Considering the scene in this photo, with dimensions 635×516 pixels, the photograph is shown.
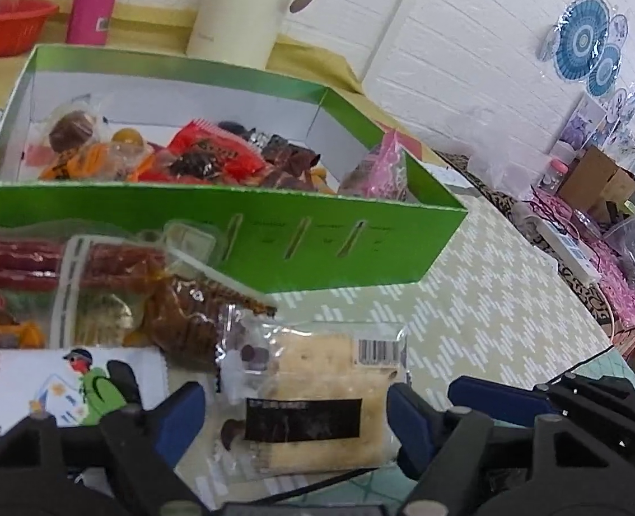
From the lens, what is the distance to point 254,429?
14.5 cm

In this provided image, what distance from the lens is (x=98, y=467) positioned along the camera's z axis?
79 mm

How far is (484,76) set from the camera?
0.935 metres

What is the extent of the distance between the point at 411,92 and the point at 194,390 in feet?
2.991

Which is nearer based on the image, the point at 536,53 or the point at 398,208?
the point at 398,208

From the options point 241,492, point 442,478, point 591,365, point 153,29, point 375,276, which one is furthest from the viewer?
point 153,29

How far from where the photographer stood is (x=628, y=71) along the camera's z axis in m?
1.151

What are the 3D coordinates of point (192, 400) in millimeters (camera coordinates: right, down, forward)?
(-37, 42, 114)

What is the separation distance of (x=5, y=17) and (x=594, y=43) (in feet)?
4.836

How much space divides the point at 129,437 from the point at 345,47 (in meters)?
0.816

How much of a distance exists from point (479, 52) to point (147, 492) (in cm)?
106.8

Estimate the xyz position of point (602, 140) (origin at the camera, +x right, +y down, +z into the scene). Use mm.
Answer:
(1168, -505, 1372)

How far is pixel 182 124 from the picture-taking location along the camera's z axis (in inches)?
13.63

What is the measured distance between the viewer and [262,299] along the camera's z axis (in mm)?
173

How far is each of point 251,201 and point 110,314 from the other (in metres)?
0.076

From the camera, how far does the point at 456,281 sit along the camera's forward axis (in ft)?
1.100

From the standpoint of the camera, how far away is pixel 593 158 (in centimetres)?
127.5

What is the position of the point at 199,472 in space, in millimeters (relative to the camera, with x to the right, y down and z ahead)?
(-45, 82, 140)

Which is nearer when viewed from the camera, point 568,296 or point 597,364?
point 597,364

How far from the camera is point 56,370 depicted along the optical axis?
0.119 m

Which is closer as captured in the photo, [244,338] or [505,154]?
[244,338]

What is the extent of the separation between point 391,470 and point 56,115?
29.4 cm

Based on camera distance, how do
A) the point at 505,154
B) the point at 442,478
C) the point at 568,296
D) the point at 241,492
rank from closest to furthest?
the point at 442,478
the point at 241,492
the point at 568,296
the point at 505,154
